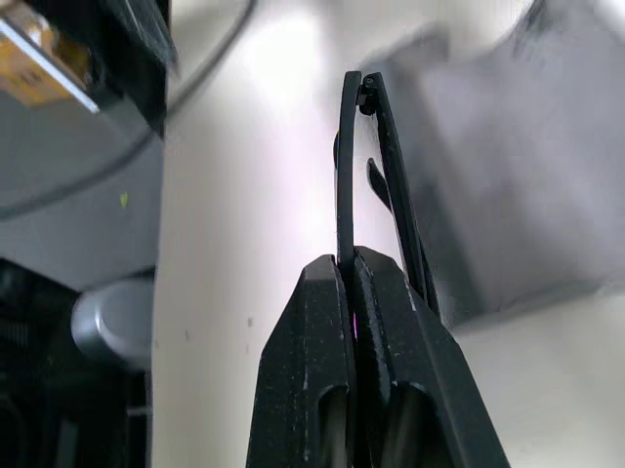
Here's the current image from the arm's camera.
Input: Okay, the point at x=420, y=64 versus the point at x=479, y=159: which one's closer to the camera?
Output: point at x=479, y=159
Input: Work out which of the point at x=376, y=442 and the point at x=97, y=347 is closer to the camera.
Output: point at x=376, y=442
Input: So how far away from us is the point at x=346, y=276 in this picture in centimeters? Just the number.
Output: 8.6
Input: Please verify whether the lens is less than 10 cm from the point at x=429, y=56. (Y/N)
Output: N
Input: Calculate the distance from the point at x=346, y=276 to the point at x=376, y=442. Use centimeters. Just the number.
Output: 3.4
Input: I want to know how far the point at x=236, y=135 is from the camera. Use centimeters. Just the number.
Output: 26.7
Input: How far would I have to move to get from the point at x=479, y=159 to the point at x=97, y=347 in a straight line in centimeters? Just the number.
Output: 35.0
